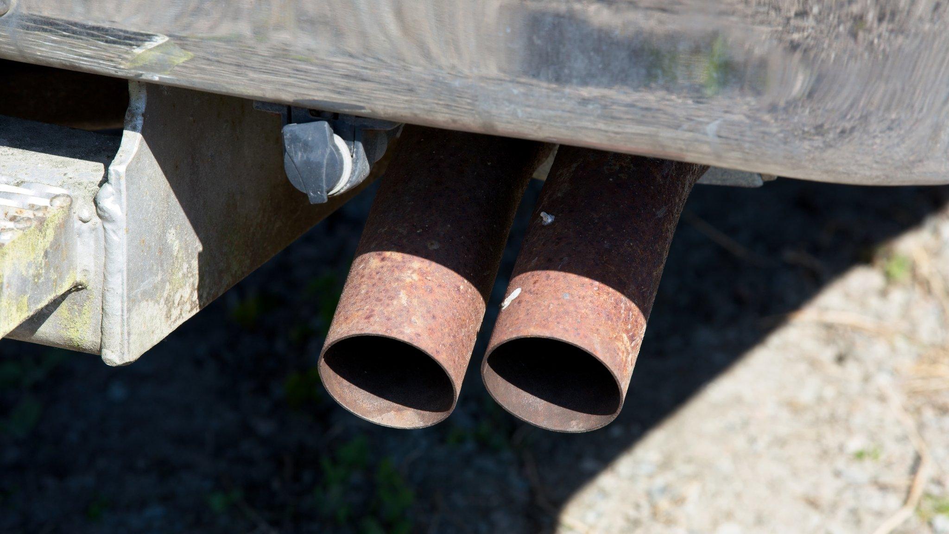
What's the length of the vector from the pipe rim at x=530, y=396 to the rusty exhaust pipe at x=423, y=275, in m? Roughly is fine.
Approximately 0.08 meters.
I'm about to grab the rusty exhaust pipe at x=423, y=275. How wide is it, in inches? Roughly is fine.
Approximately 3 inches.
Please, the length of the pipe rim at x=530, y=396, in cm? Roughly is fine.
Approximately 7 centimeters.
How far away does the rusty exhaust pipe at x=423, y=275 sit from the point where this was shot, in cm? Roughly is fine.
Approximately 64 centimeters.
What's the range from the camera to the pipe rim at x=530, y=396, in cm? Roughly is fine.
Approximately 67 centimeters.
